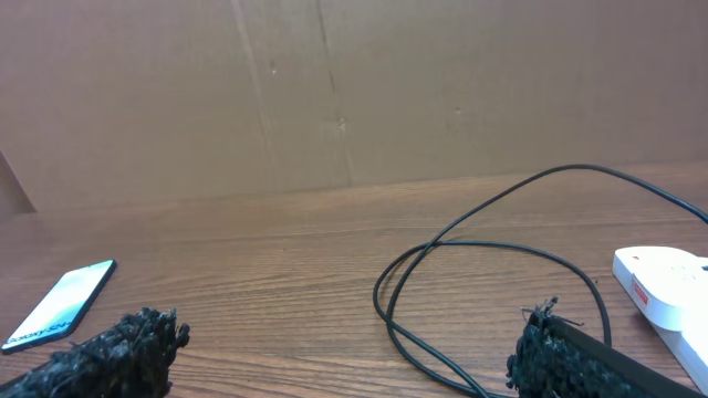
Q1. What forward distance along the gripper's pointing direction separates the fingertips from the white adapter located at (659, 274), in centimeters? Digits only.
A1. 15.9

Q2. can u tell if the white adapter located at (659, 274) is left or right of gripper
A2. right

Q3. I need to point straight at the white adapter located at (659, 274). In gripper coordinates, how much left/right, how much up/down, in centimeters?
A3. 24.2 right, 10.0 down

